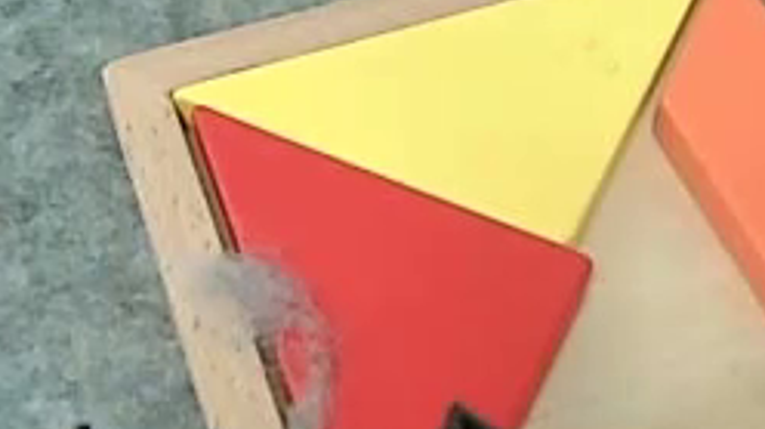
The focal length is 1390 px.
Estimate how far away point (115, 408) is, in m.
0.208
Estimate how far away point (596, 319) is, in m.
0.207
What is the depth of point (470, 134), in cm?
22.0
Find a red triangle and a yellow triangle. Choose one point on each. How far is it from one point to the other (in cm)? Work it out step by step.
Red triangle: pixel (445, 307), depth ≈ 20.2 cm
Yellow triangle: pixel (498, 106), depth ≈ 22.3 cm
Offset across the image ≈ 3.3 cm
Depth offset = 22.3 - 20.2 = 2.1 cm
Straight-line distance = √(offset across the image² + depth offset²) = √(3.3² + 2.1²) = 3.9 cm
